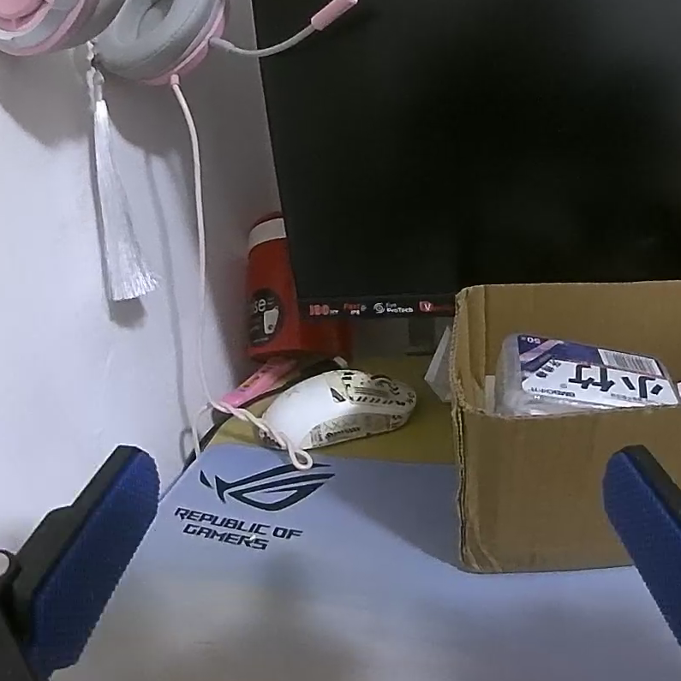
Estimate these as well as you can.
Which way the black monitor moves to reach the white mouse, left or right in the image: left.
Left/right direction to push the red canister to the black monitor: right.
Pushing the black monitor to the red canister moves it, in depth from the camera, farther
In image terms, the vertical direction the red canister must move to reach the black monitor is up.
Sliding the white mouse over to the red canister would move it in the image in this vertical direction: up.
